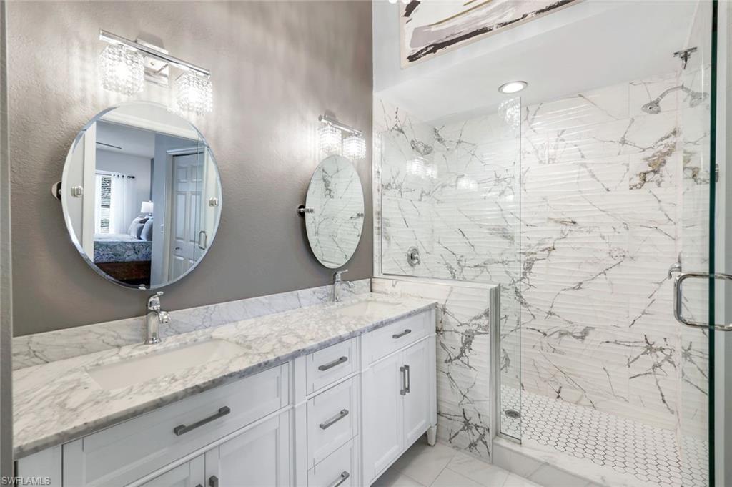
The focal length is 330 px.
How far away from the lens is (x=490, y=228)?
2.22 metres

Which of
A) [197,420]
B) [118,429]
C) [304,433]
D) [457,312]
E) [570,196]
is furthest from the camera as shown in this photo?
[570,196]

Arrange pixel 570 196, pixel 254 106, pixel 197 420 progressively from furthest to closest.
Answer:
pixel 570 196 → pixel 254 106 → pixel 197 420

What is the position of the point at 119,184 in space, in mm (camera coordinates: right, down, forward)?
(-955, -227, 1263)

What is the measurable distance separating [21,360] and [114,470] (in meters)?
0.57

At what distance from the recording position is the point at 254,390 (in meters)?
1.08

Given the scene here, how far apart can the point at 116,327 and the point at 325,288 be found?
3.60 feet

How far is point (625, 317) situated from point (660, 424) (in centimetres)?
69

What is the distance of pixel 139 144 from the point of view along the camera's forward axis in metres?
1.31

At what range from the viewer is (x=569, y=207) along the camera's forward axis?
249cm

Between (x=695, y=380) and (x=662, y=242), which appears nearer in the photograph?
(x=695, y=380)

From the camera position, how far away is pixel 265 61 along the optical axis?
1762 millimetres

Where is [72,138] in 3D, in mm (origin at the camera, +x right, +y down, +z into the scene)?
(-1034, -370, 1150)

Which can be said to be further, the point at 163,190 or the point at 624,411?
the point at 624,411

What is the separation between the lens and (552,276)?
2553mm

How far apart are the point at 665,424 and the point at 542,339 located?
83cm

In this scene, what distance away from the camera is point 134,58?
1.26 metres

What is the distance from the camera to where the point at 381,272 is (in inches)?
98.9

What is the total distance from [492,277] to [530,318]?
814 mm

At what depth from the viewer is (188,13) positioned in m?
1.46

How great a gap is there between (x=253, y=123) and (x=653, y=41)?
2182 millimetres

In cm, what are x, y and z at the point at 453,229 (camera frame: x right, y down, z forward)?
(66, -11, 246)

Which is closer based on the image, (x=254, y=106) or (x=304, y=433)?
(x=304, y=433)
